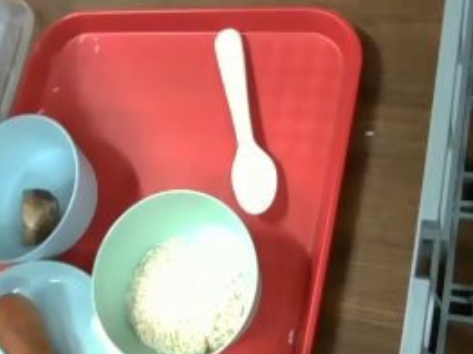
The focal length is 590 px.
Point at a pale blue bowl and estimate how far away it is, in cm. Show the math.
Location: (24, 158)
Edges: (25, 116), (25, 260)
Size in the image = 260 - 116 = 144 px
Physical size ≈ 11.3 cm
Depth = focal length · physical size / size in the image = 590 · 11.3 / 144 = 46.3 cm
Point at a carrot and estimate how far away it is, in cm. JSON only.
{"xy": [13, 315], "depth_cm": 42.9}
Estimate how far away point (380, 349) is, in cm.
37.1
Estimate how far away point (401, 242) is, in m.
0.384
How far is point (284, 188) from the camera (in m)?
0.419
